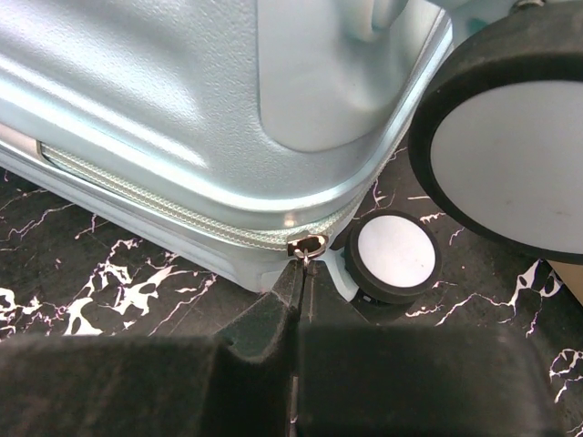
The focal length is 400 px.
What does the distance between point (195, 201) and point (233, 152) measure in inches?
1.03

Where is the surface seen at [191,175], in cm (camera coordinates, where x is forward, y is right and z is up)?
(13.0, -3.2, 1.4)

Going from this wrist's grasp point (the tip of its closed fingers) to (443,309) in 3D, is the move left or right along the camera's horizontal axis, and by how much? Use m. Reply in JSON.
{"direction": "right", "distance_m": 0.094}

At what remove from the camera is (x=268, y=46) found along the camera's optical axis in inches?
3.74

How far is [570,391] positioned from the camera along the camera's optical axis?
23.1cm

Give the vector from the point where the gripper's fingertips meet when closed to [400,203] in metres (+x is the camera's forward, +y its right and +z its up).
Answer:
(0.132, 0.073, 0.030)

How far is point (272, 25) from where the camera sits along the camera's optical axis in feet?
0.300

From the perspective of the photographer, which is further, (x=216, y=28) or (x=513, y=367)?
(x=216, y=28)

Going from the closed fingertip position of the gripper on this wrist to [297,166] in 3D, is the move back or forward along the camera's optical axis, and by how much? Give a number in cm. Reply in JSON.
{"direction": "back", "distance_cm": 2.9}

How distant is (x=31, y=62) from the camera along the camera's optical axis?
4.79 inches

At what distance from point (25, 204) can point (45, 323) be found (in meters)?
0.082

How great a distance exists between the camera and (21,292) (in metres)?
0.245

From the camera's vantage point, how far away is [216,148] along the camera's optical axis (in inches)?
4.72

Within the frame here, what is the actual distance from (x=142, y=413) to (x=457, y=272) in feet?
0.865

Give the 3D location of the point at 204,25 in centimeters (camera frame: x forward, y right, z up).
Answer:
(9.5, -2.0, 4.6)

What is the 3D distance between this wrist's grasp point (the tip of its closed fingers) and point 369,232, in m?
0.081

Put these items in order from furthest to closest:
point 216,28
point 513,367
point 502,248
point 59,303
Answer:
point 502,248 → point 59,303 → point 216,28 → point 513,367

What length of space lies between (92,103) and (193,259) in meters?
0.102

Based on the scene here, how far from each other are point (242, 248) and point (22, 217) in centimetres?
18.9

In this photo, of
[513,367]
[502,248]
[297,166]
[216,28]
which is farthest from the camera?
[502,248]

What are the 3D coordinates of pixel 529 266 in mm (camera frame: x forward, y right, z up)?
(265, 169, -34)

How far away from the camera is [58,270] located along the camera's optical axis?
0.252m

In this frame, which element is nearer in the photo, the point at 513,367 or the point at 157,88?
the point at 513,367

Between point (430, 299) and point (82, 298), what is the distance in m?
0.216

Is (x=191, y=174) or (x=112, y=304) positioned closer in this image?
(x=191, y=174)

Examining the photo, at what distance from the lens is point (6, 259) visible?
0.253 meters

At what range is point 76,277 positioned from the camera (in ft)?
0.821
